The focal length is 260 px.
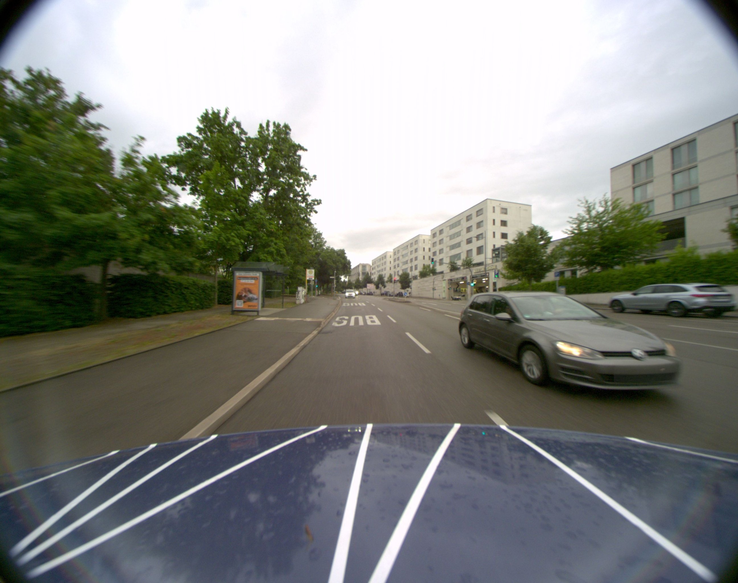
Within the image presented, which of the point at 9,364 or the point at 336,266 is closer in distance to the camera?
the point at 9,364

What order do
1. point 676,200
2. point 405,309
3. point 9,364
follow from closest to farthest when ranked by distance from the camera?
point 9,364 → point 405,309 → point 676,200

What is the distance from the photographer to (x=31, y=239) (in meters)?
7.12

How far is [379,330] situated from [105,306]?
34.1 ft

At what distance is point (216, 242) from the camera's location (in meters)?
16.4

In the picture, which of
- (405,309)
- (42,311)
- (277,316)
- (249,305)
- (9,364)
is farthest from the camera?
(405,309)

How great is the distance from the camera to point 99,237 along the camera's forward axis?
26.5 ft

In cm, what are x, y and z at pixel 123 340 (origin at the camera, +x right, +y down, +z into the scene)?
(-698, 129, 733)

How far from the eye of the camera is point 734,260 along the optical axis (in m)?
15.2

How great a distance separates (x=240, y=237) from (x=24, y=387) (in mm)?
15243

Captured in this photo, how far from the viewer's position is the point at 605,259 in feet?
83.5

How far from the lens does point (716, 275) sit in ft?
52.6

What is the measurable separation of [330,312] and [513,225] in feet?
191

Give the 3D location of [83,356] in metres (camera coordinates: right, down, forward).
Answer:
(-6.43, 1.39, 5.80)

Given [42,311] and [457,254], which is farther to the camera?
[457,254]

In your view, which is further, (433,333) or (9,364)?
(433,333)

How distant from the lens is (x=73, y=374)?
479 centimetres

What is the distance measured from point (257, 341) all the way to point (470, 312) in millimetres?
6378

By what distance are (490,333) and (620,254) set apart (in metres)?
28.3

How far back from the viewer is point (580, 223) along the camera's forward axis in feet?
83.6

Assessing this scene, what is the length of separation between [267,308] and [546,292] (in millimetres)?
31421

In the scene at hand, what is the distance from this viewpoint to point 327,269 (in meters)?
67.9

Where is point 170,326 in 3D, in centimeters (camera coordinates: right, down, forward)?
(-767, 123, 993)
